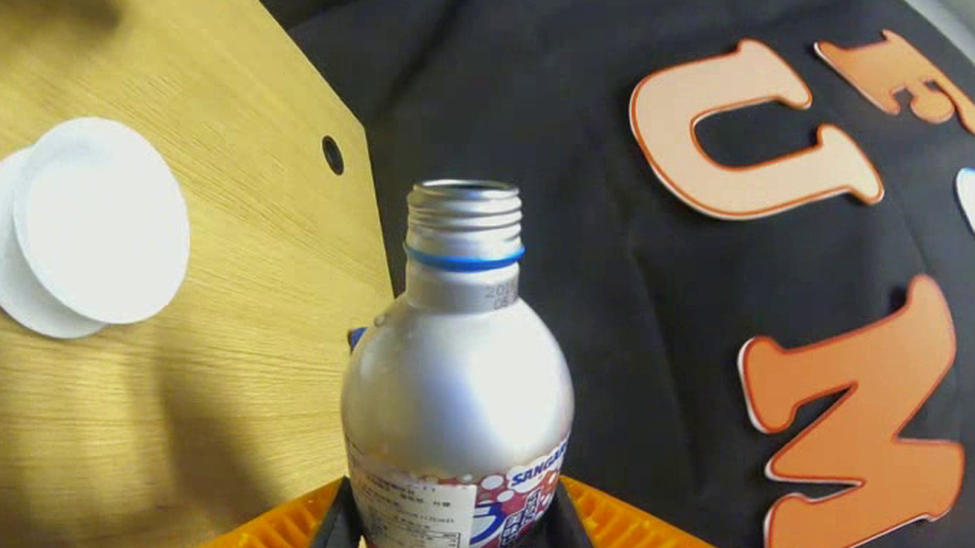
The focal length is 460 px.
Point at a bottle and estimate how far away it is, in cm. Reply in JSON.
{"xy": [460, 380], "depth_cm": 9.0}
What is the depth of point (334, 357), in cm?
38.8
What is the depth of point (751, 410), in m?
0.375
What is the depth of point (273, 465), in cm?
26.2
